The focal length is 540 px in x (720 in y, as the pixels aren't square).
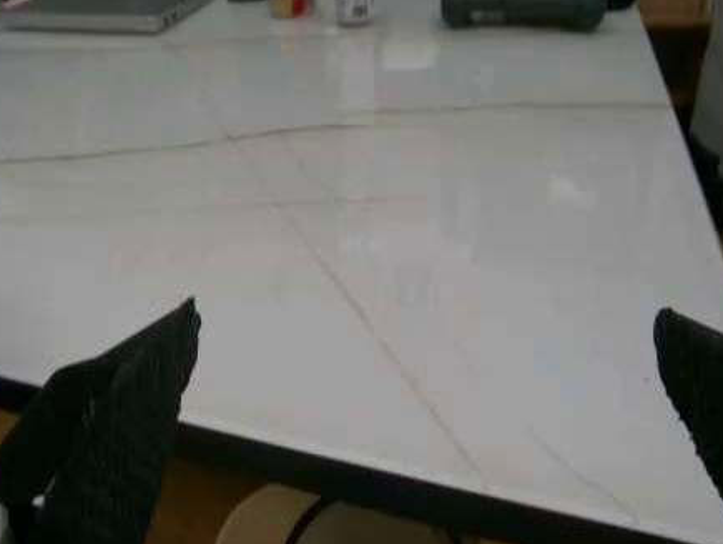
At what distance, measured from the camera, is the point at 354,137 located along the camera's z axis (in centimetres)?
54.0

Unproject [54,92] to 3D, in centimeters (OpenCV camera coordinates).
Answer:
(-38.5, -16.8, 68.5)

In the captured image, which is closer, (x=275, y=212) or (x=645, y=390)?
(x=645, y=390)

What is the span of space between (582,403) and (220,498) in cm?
111.7

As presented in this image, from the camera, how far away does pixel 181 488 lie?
4.185 ft

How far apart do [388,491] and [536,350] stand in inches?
4.41

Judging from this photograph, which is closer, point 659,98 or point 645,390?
point 645,390

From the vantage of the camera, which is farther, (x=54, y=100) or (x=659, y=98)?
(x=54, y=100)

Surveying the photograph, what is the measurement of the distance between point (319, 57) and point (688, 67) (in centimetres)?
195.1

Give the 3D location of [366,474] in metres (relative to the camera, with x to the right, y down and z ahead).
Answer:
(0.003, 0.079, 0.277)

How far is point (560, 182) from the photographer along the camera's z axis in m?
0.452

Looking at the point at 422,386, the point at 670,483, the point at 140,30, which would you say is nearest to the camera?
the point at 670,483

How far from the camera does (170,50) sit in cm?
77.1

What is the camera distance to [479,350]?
323mm

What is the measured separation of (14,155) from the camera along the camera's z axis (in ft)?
1.843

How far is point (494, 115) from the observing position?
21.75 inches

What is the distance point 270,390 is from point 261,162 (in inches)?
9.53

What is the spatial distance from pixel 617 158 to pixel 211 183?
363 millimetres

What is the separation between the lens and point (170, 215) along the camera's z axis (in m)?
0.457

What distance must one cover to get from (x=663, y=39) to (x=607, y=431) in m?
2.191

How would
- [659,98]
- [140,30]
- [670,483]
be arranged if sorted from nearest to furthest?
[670,483]
[659,98]
[140,30]

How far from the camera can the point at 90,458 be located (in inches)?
3.03

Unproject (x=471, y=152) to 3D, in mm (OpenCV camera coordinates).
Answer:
(101, -82, 501)
